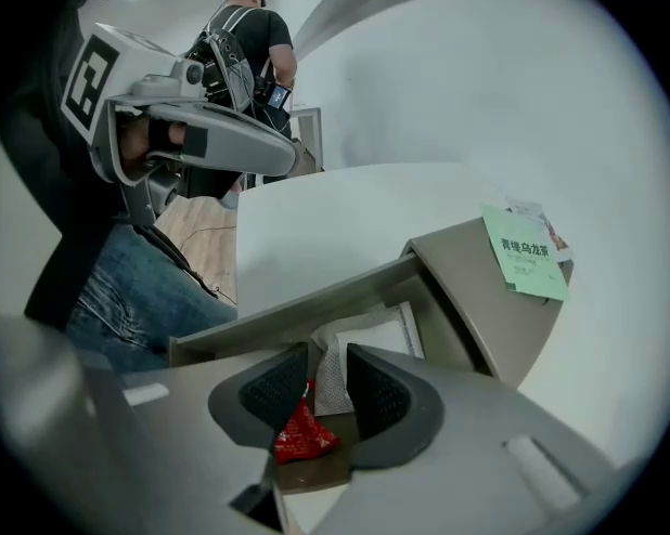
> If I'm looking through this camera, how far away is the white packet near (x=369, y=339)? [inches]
4.8
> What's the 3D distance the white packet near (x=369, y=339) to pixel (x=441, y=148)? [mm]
643
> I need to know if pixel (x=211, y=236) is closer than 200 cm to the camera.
Yes.
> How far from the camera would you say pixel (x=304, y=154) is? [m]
2.308
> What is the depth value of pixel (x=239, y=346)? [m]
0.125
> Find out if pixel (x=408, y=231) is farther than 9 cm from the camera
Yes.
